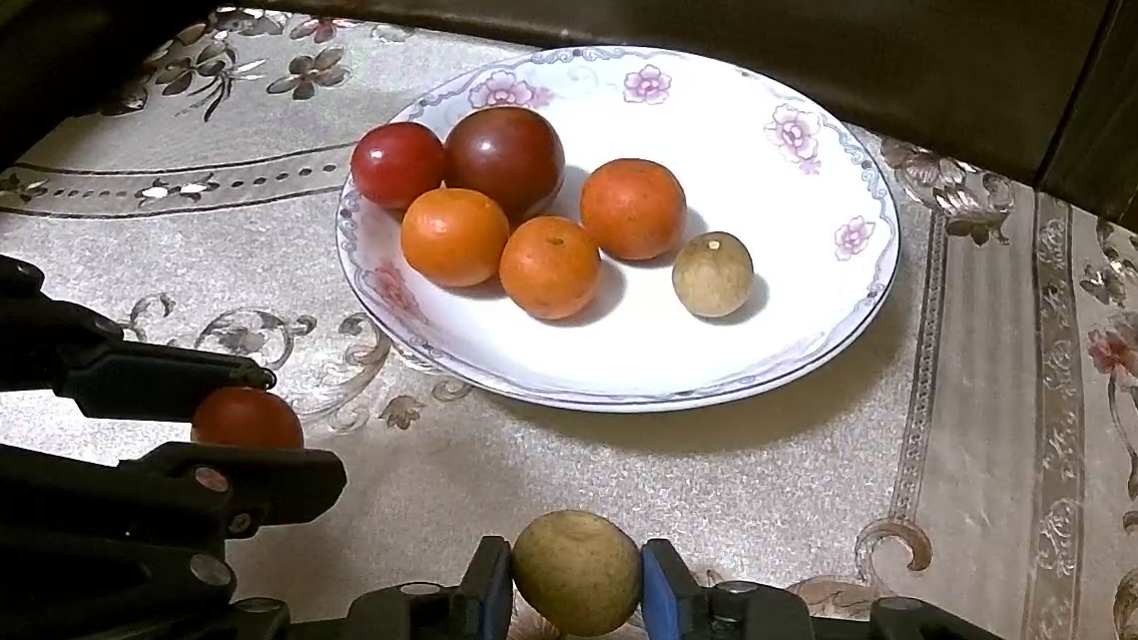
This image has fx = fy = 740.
Query: If the rule is 'grab the orange at pixel <550, 264> unless it is closer to the camera than the tan round fruit at pixel <577, 568>', should the orange at pixel <550, 264> be grabbed?
(A) no (B) yes
Result: (B) yes
Query: Which object has less sideways clearance from the picture's left border, the tan round fruit at pixel <577, 568> or the small red tomato at pixel <400, 160>?
(A) the small red tomato (B) the tan round fruit
Result: (A) the small red tomato
Query: In a mirror-image copy of this photo, is the small red tomato at pixel <400, 160> to the right or left of the tan round fruit at pixel <577, 568>?
(A) right (B) left
Result: (A) right
Query: Cropping away the upper part of the picture bit by bit, which of the small red tomato at pixel <400, 160> or the tan round fruit at pixel <577, 568> is the last to remain?
(A) the small red tomato (B) the tan round fruit
Result: (B) the tan round fruit
Query: If the white floral plate at pixel <766, 165> were pushed sideways toward the image's nearest edge, would it go left or right?
(A) left (B) right
Result: (B) right
